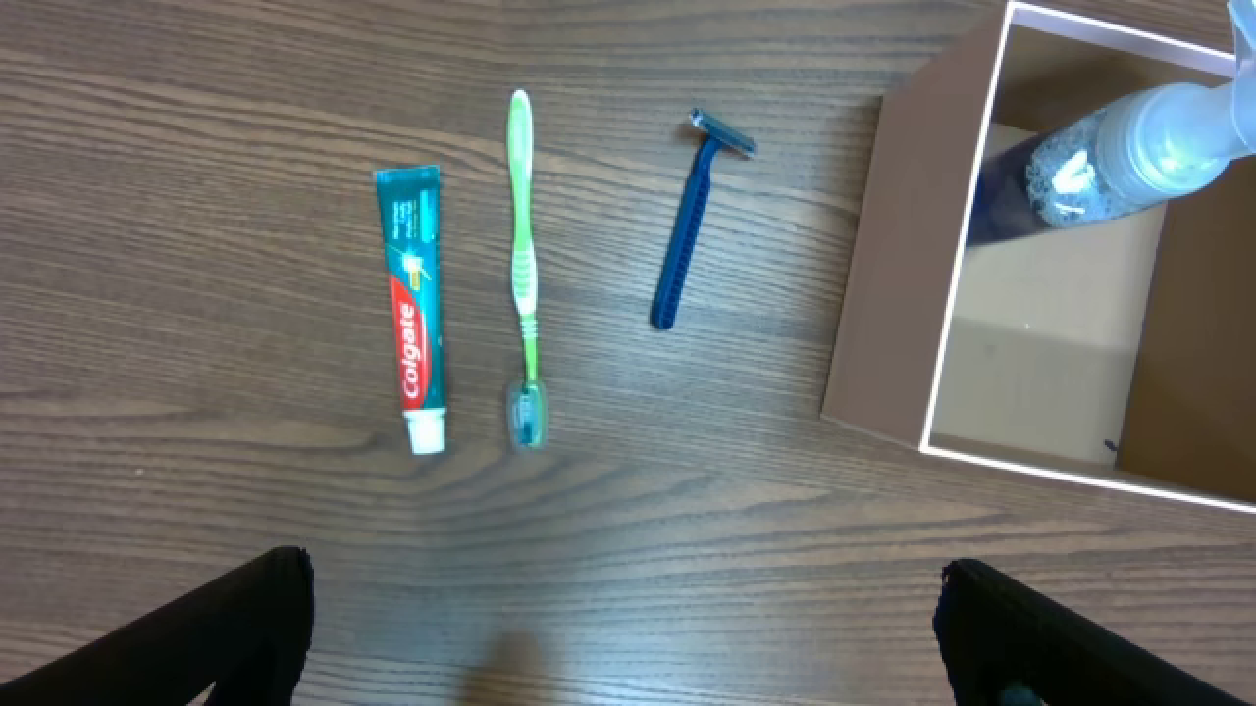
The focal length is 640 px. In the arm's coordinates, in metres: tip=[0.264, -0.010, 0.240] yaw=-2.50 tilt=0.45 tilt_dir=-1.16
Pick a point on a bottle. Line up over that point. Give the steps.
Bottle: pixel (1158, 144)
Spot straight below the gripper: (579, 407)
Gap right in the image ≈ 0.208 m
Gap up in the image ≈ 0.109 m
Image right, in the arm's axes = (cos(yaw), sin(yaw)) = (cos(-2.50), sin(-2.50)) = (-0.801, -0.598)
Image up, in the arm's axes = (-sin(yaw), cos(yaw)) = (0.598, -0.801)
Move = gap right × image right + gap up × image up = 0.208 × (-0.801, -0.598) + 0.109 × (0.598, -0.801) = (-0.101, -0.212) m
Goal = tip + move = (0.264, -0.010) + (-0.101, -0.212) = (0.163, -0.222) m
Length of the move = √((-0.101)² + (-0.212)²) = 0.235 m
Lined up before the move (within 0.02 m)? 0.235 ≥ 0.02, so no
